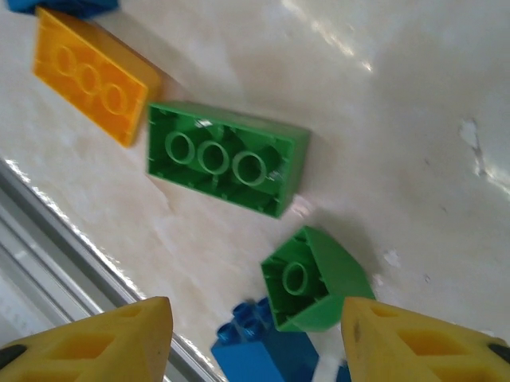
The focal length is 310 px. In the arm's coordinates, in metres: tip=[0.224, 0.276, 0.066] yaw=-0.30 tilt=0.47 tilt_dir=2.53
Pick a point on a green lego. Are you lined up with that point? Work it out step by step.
Green lego: at (311, 274)
Spot straight below the gripper: (303, 246)
Offset right in the picture: about 0.005 m
Offset up in the picture: about -0.007 m
Picture right, in the arm's axes = (cos(yaw), sin(yaw)) = (cos(-0.30), sin(-0.30)) = (0.955, -0.296)
Picture up, in the arm's axes = (-sin(yaw), cos(yaw)) = (0.296, 0.955)
Move = offset right * picture right + offset up * picture up = 0.005 * (0.955, -0.296) + (-0.007) * (0.296, 0.955) = (0.003, -0.008) m
Goal = tip + move = (0.224, 0.276) + (0.003, -0.008) = (0.227, 0.268) m
Length of the move = sqrt(0.003^2 + (-0.008)^2) = 0.009 m
Lined up (within 0.02 m)? 0.009 < 0.02, so yes
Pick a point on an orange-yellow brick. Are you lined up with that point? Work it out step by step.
Orange-yellow brick: at (88, 67)
Spot straight below the gripper: (303, 246)
Offset right in the picture: about -0.096 m
Offset up in the picture: about 0.074 m
Picture right, in the arm's axes = (cos(yaw), sin(yaw)) = (cos(-0.30), sin(-0.30)) = (0.955, -0.296)
Picture up, in the arm's axes = (-sin(yaw), cos(yaw)) = (0.296, 0.955)
Move = offset right * picture right + offset up * picture up = -0.096 * (0.955, -0.296) + 0.074 * (0.296, 0.955) = (-0.070, 0.099) m
Goal = tip + move = (0.224, 0.276) + (-0.070, 0.099) = (0.154, 0.375) m
Length of the move = sqrt((-0.070)^2 + 0.099^2) = 0.121 m
Lined up (within 0.02 m)? 0.121 >= 0.02, so no
